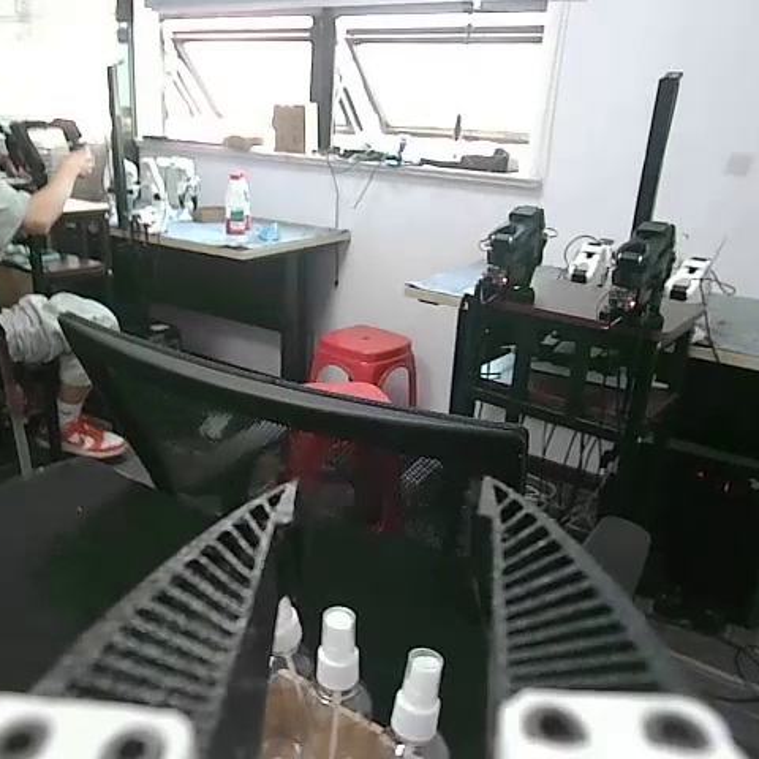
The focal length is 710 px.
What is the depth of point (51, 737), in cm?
7.5
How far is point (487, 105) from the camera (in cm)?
200.1
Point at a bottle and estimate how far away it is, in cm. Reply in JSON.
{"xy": [237, 196], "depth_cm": 212.4}
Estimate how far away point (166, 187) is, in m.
2.402
